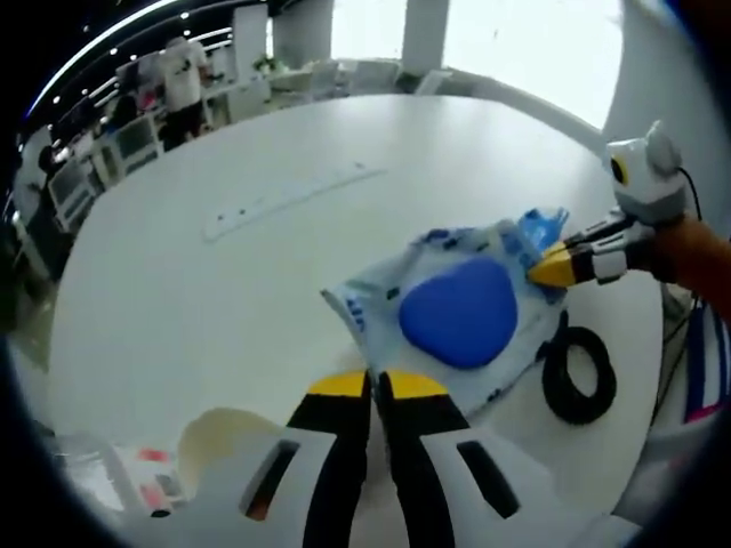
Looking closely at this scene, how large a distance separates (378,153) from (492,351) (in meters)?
0.384

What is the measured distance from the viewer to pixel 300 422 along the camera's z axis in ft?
0.227

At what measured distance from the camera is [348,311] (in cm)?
12.9

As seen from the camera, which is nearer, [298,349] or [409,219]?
[298,349]

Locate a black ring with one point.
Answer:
(579, 375)

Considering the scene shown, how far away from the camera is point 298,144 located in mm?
435

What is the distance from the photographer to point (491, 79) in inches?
62.75

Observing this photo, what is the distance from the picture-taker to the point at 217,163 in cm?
39.2

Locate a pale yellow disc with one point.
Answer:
[224, 436]

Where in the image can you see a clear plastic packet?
(386, 299)

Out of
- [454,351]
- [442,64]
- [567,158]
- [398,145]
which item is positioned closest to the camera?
[454,351]

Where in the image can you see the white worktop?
[218, 298]

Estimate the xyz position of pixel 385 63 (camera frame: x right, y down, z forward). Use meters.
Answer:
(0.095, -1.942, 1.693)

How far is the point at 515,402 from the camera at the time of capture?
15.2cm

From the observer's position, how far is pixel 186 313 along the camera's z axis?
0.185 metres

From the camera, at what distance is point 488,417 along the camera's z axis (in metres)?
0.146

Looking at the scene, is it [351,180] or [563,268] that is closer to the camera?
[563,268]

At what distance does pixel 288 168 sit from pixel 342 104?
53.1 cm

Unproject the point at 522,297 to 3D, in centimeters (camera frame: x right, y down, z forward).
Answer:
(13.3, 2.7, 18.9)

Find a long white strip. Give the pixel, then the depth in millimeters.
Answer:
[291, 199], 305 millimeters

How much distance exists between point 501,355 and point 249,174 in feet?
1.416
